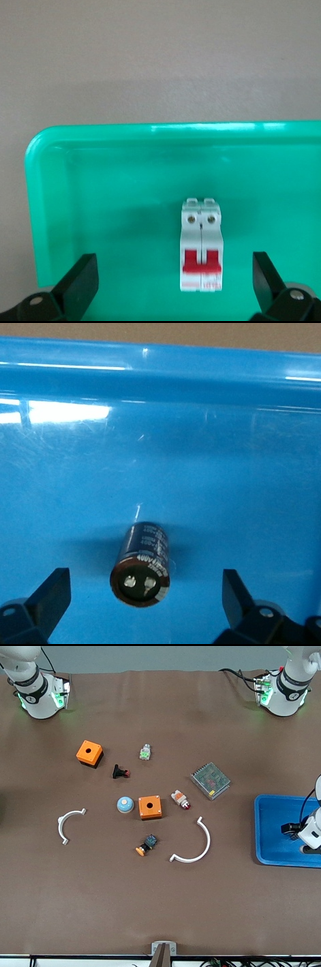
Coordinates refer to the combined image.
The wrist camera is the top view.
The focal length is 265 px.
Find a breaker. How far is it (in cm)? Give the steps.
Pixel: (202, 253)
Edge pixels: (201, 201), (201, 290)
Apparent size = 290 - 201 = 89 px
Actual size: about 7.9 cm
Distance = focal length * actual size / apparent size = 265 * 7.9 / 89 = 23.5 cm
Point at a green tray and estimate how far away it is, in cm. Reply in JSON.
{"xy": [109, 181], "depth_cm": 27.4}
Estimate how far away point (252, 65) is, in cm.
25.7
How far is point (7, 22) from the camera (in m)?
0.252
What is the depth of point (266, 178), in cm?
27.2
